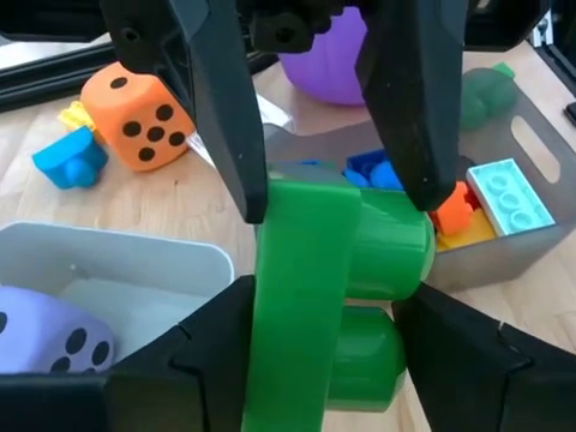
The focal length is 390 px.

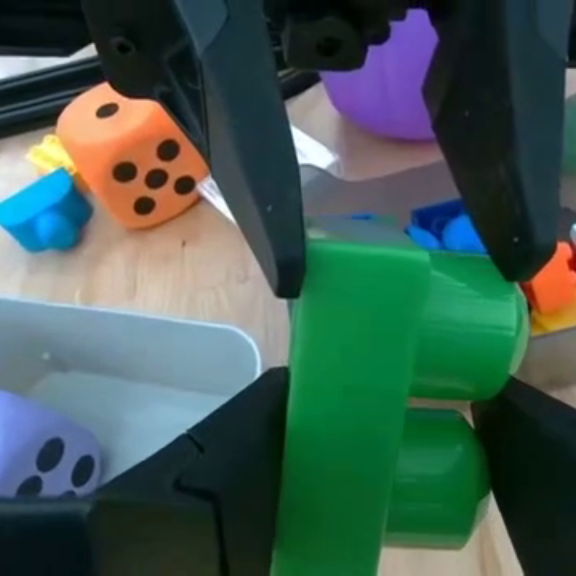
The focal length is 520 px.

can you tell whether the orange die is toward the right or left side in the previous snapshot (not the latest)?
left
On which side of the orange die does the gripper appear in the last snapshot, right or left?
right
